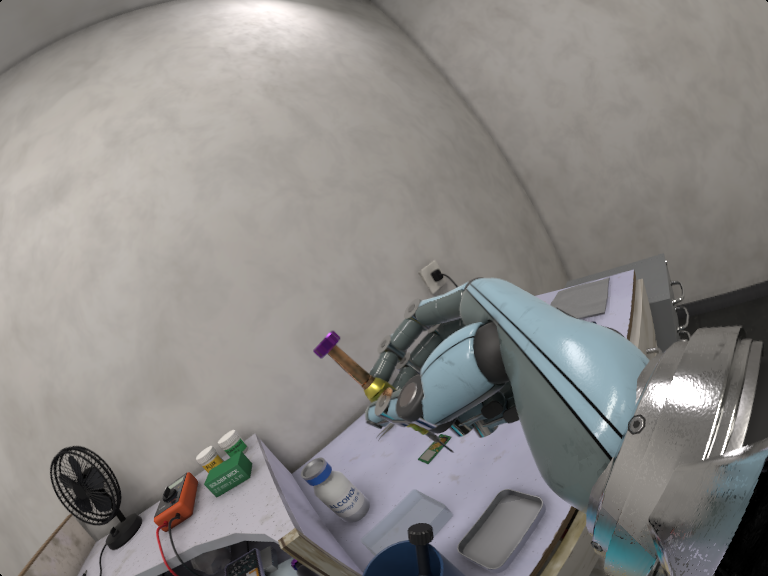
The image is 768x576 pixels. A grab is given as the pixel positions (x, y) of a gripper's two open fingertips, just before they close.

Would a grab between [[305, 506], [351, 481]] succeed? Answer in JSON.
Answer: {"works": false, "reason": "slips"}

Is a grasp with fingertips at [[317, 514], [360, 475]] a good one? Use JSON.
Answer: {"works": false, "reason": "misses"}

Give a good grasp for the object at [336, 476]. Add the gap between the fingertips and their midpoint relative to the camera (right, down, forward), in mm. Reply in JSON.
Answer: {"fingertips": [[310, 496], [344, 467]], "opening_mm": 66, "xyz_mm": [-78, 270, 332]}

